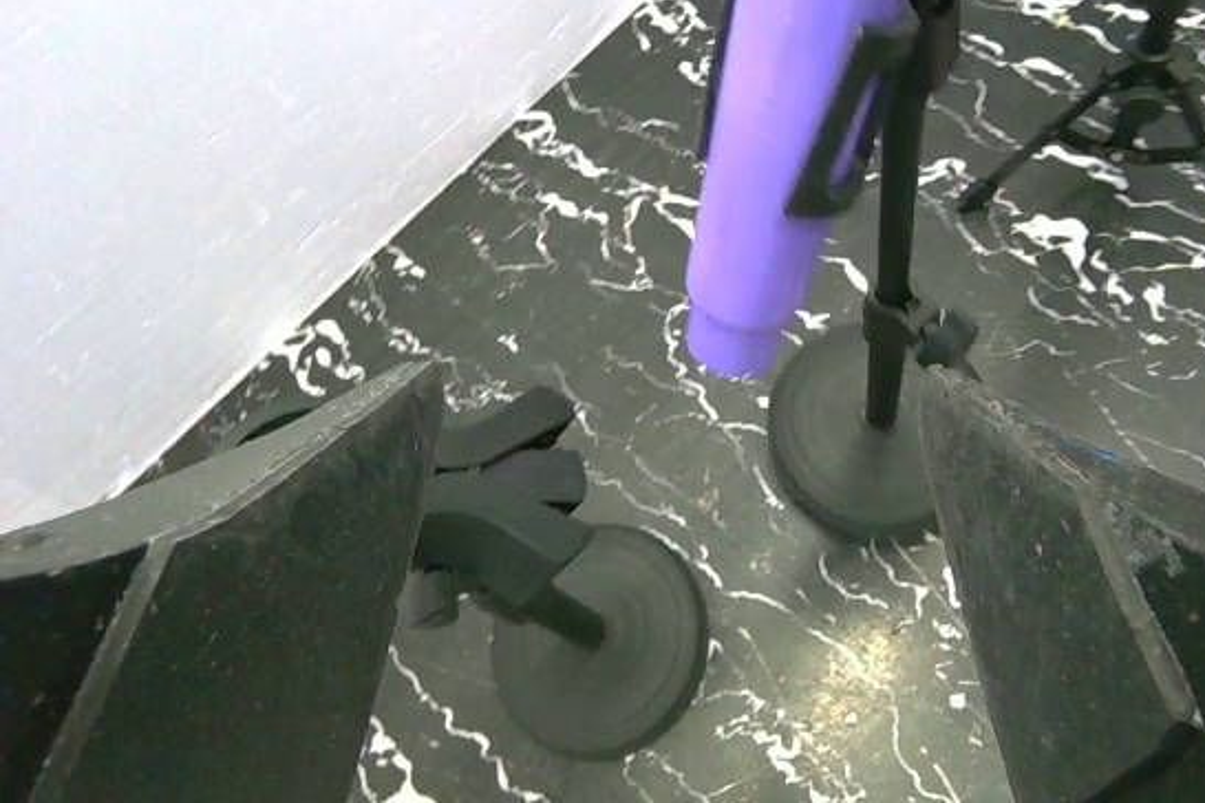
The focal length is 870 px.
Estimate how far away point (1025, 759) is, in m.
0.104
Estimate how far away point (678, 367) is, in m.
0.503
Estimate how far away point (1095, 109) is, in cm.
53.2
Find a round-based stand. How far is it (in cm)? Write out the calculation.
Position in the image: (601, 702)
Edge pixels: (523, 731), (691, 575)
Span in pixels = √((691 - 523)² + (731 - 575)²) = 229 px
True span ≈ 10.9 cm
Depth = focal length · true span / span in pixels = 870 · 10.9 / 229 = 41.4 cm
